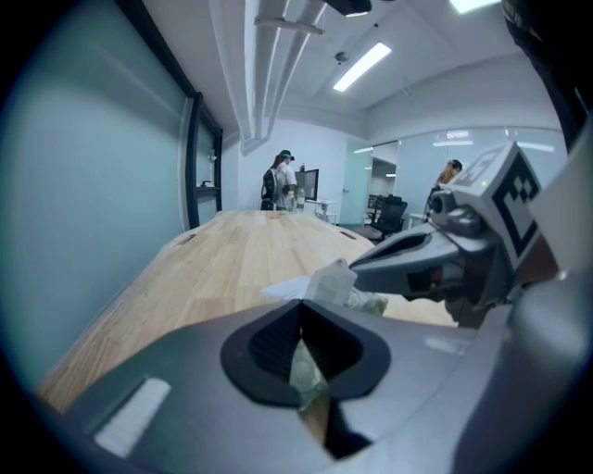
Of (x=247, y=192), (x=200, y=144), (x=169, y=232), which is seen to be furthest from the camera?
(x=247, y=192)

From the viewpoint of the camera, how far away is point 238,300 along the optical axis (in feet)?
0.72

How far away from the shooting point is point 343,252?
448 millimetres

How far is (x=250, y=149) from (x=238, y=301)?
10.361 ft

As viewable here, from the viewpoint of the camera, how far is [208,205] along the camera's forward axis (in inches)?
63.27

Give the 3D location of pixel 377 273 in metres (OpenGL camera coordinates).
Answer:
(0.067, -0.035, -0.107)

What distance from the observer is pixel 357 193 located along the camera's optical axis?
11.877 feet

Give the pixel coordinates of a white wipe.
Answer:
[289,289]

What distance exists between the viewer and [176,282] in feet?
0.76

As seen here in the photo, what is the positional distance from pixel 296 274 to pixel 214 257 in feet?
0.77

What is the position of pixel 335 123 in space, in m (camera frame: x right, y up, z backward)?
(0.921, 2.739, -2.899)

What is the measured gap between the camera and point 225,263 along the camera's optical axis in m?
0.33

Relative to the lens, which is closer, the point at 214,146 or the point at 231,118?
the point at 231,118

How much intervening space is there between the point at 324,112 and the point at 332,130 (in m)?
0.48

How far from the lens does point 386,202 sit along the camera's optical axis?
267.1 centimetres

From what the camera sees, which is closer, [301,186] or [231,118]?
[231,118]

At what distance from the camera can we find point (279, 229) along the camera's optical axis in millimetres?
660

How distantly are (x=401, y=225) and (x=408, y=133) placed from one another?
208.3 cm
